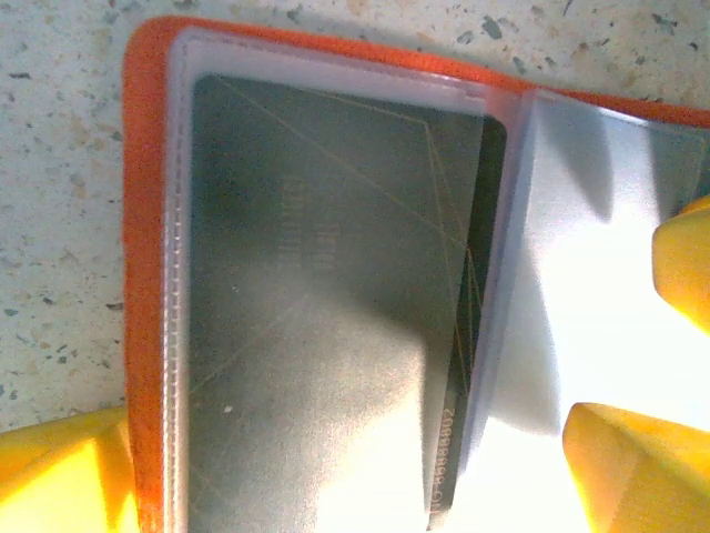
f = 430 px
1. How far from the spot at pixel <18, 112> is the spot at pixel <643, 375>?
[A] 28.6 cm [B] 14.6 cm [C] 7.4 cm
B
2. please estimate depth for the spot at pixel <476, 435>
[A] 16.7 cm [B] 9.8 cm
B
3. The spot at pixel <643, 375> and the spot at pixel <286, 203>: which is further from the camera?
[A] the spot at pixel <286, 203> [B] the spot at pixel <643, 375>
B
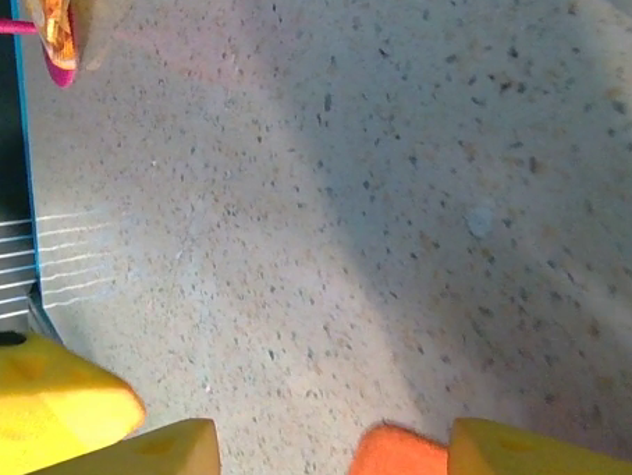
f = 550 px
4. How far from the spot at pixel <467, 456> is the spot at pixel <293, 114>?
[A] 2.3 cm [B] 7.4 cm [C] 4.1 cm [D] 13.2 cm
D
5. please estimate depth for the spot at pixel <332, 449>
[A] 34.6 cm [B] 20.0 cm [C] 60.1 cm [D] 11.5 cm
B
6. The spot at pixel <467, 456> and the spot at pixel <620, 38>: which is further from the camera?
[A] the spot at pixel <620, 38> [B] the spot at pixel <467, 456>
A
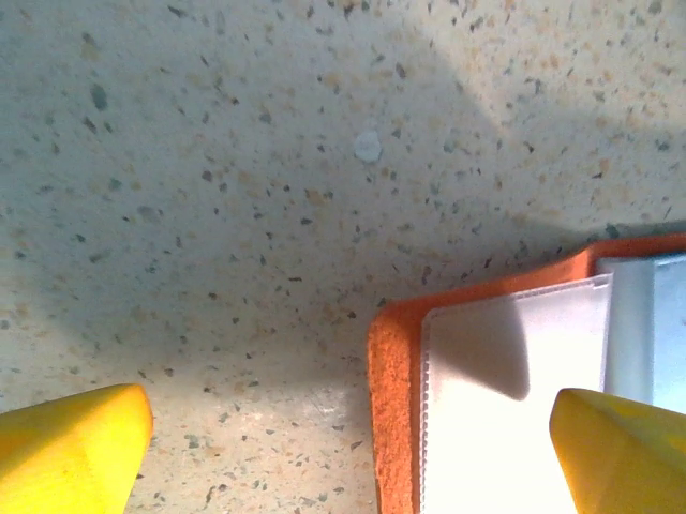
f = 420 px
7. How far from the spot at pixel <545, 398> is the spot at pixel <585, 255>?
[A] 8.5 cm [B] 4.2 cm
B
8. please estimate depth for the spot at pixel <75, 473>
[A] 4.5 cm [B] 10.8 cm [C] 6.9 cm [D] 2.9 cm
C
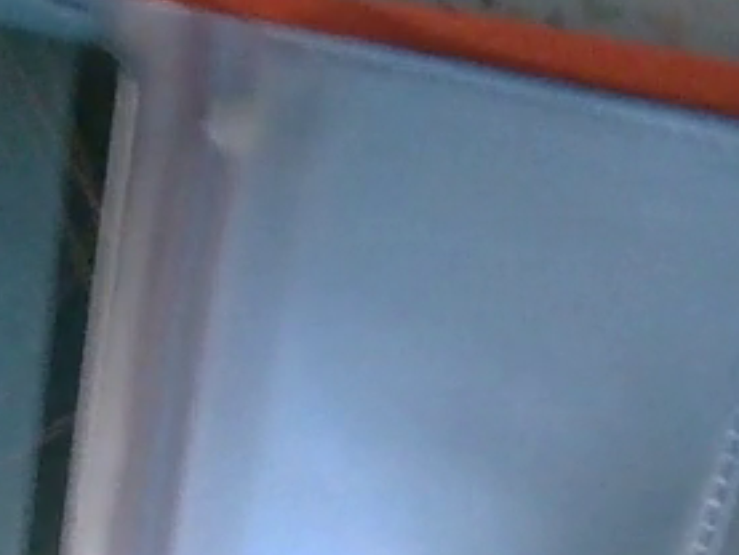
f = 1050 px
9. How far from the spot at pixel <22, 76> is the spot at pixel <260, 214>?
[A] 3.0 cm [B] 1.7 cm
A
10. please estimate depth for the spot at pixel <622, 62>
[A] 21.4 cm [B] 14.3 cm [C] 6.4 cm [D] 9.5 cm
D
